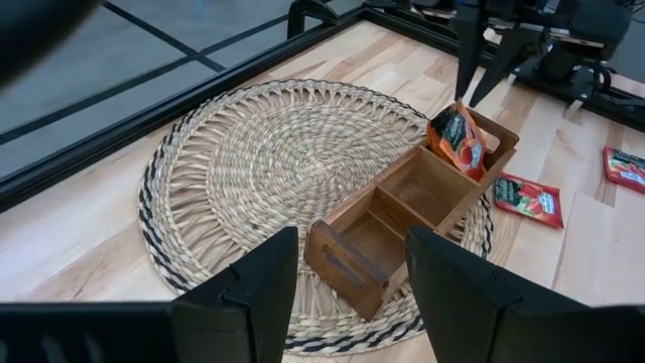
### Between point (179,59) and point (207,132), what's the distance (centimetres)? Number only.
194.4

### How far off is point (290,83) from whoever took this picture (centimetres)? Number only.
47.5

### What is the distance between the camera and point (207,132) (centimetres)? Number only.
39.0

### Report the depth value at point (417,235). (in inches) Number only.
3.8

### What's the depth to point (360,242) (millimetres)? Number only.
307

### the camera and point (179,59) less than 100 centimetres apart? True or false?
False

